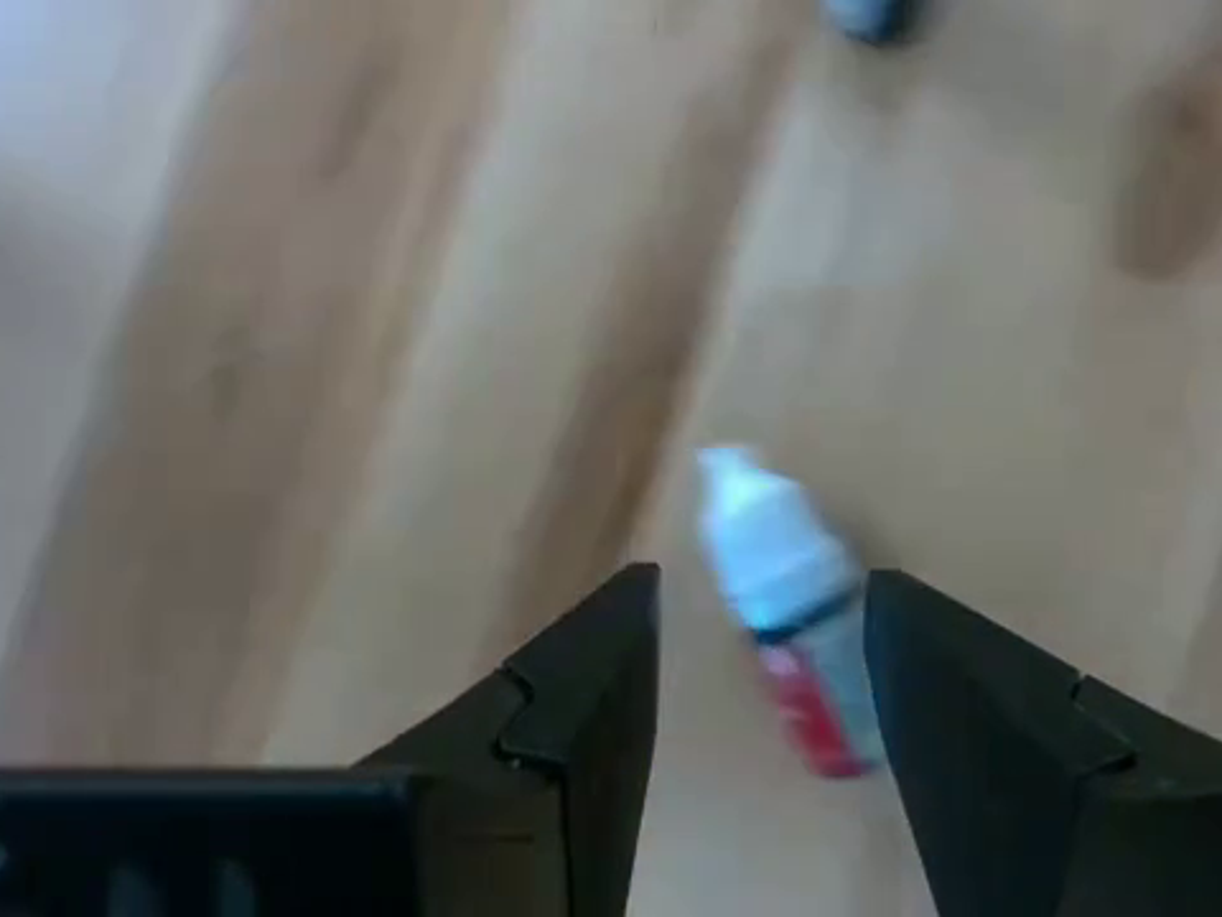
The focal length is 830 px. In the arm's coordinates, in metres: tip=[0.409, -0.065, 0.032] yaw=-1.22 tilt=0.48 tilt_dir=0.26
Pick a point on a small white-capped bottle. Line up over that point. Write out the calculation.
Small white-capped bottle: at (790, 574)
Where the gripper would land: (771, 608)
Gap right in the image ≈ 0.003 m
Gap up in the image ≈ 0.004 m
Image right, in the arm's axes = (cos(yaw), sin(yaw)) = (cos(-1.22), sin(-1.22)) = (0.344, -0.939)
Image up, in the arm's axes = (-sin(yaw), cos(yaw)) = (0.939, 0.344)
Move = gap right × image right + gap up × image up = 0.003 × (0.344, -0.939) + 0.004 × (0.939, 0.344) = (0.005, -0.001) m
Target = tip + move = (0.409, -0.065) + (0.005, -0.001) = (0.414, -0.066) m
Length of the move = √(0.005² + (-0.001)²) = 0.005 m
Lined up before moving (within 0.02 m)? 0.005 < 0.02, so yes
